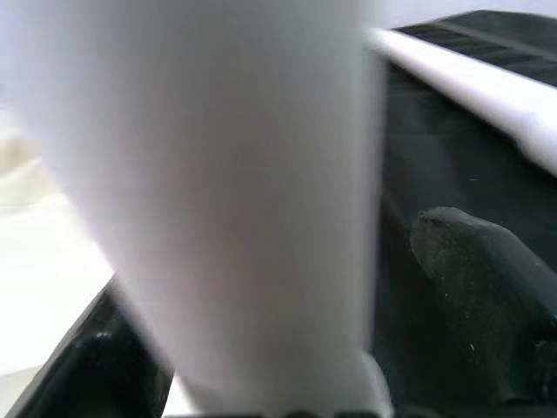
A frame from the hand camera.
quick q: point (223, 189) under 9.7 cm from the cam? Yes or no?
yes

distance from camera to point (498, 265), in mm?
approx. 64 mm

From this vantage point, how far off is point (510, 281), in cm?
approx. 6.1 cm

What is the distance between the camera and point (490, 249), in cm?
approx. 6.7 cm

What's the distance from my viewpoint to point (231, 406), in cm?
approx. 6.6 cm

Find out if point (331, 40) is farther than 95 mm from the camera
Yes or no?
no

